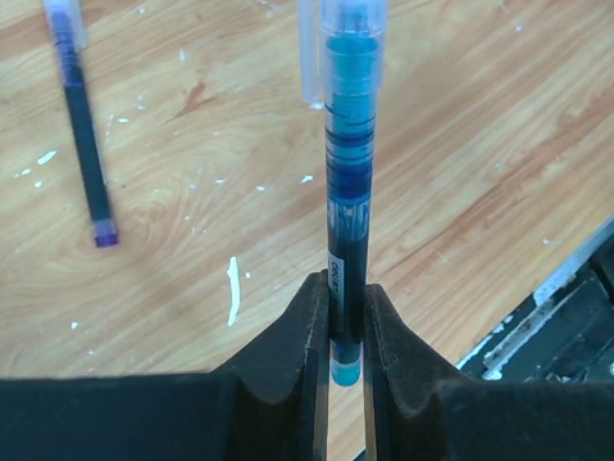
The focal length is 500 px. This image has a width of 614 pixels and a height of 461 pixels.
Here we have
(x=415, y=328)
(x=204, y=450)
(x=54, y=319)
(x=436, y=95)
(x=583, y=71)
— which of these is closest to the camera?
(x=204, y=450)

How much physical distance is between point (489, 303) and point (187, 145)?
196 mm

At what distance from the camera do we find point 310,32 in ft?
0.935

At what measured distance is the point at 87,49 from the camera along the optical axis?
25.2cm

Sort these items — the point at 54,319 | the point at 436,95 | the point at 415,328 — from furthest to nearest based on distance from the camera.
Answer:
1. the point at 436,95
2. the point at 415,328
3. the point at 54,319

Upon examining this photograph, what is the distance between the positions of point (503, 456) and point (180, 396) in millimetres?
22

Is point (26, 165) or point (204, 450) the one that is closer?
point (204, 450)

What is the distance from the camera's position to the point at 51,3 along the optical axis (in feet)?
0.800

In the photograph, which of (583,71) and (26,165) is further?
(583,71)

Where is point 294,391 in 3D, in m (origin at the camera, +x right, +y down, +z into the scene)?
(-0.002, 0.023, 0.072)

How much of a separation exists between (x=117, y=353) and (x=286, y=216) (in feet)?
0.344

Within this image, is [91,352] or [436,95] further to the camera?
[436,95]

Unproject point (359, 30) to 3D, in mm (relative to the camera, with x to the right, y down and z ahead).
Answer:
(9, -32, 80)

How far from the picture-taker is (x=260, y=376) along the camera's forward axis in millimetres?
80

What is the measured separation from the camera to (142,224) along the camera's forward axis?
250 mm

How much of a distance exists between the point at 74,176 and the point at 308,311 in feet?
0.573

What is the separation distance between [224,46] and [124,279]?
131mm

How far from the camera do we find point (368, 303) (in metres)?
0.122

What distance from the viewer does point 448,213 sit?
11.69 inches

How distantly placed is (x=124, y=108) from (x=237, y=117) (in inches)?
2.17

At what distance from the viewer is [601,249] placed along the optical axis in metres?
0.322

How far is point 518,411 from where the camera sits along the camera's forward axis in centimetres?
3.1

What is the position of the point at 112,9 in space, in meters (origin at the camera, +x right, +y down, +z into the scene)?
(-0.097, -0.110, 0.258)
